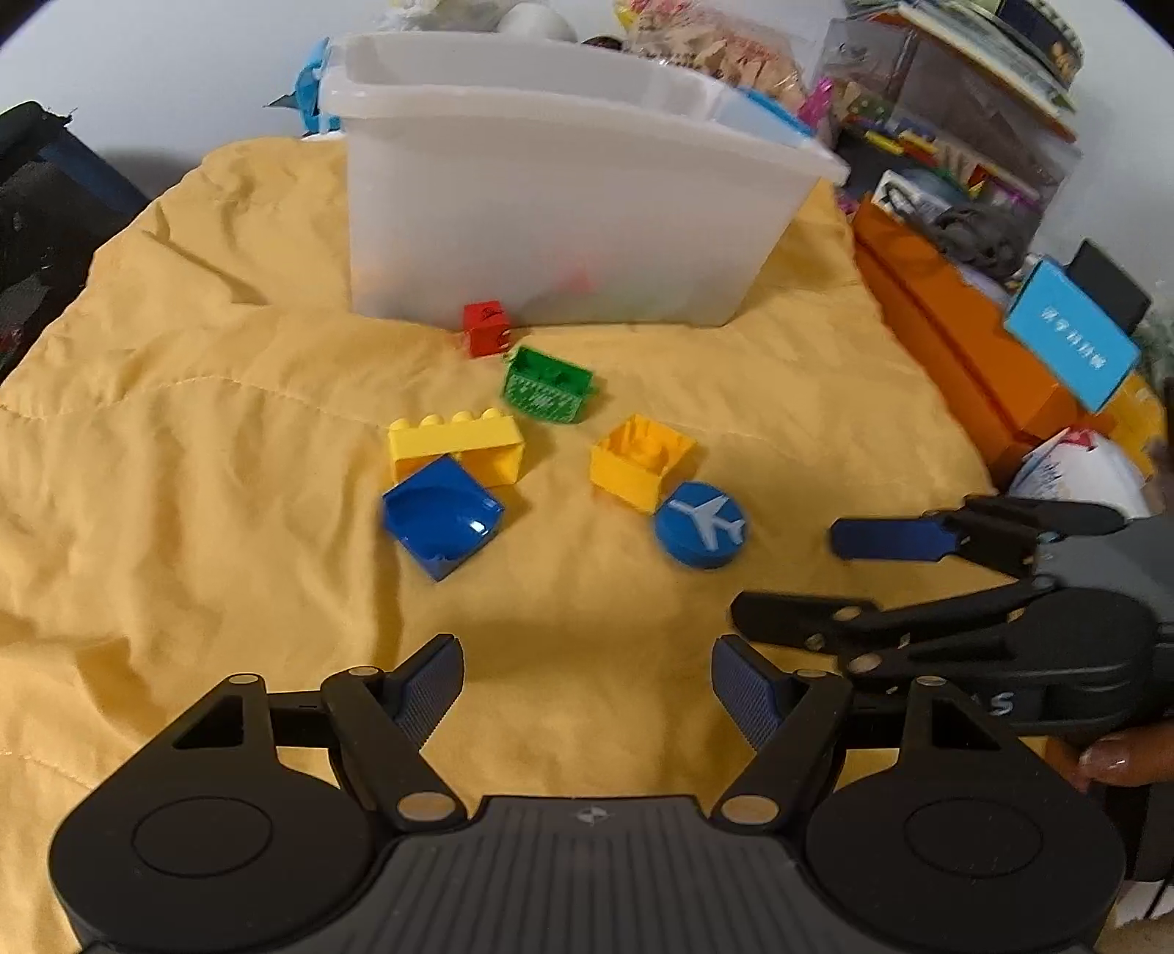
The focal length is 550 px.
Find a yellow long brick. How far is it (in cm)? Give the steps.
Position in the image: (457, 448)
Edge pixels: (387, 441), (524, 451)
Span in pixels = sqrt((524 - 387)**2 + (451 - 441)**2) = 137 px
Real span ~ 5.2 cm
Distance = focal length * real span / span in pixels = 550 * 5.2 / 137 = 20.9 cm
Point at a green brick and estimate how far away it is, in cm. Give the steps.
Position in the image: (547, 386)
Edge pixels: (507, 373), (584, 402)
Span in pixels = sqrt((584 - 507)**2 + (402 - 373)**2) = 82 px
Real span ~ 3.6 cm
Distance = focal length * real span / span in pixels = 550 * 3.6 / 82 = 24.1 cm
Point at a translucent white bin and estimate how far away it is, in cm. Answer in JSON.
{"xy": [573, 221], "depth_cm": 23.4}
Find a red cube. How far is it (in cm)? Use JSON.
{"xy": [486, 329], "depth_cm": 25.3}
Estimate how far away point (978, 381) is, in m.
0.327
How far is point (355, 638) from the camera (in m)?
0.164
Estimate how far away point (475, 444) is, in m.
0.197
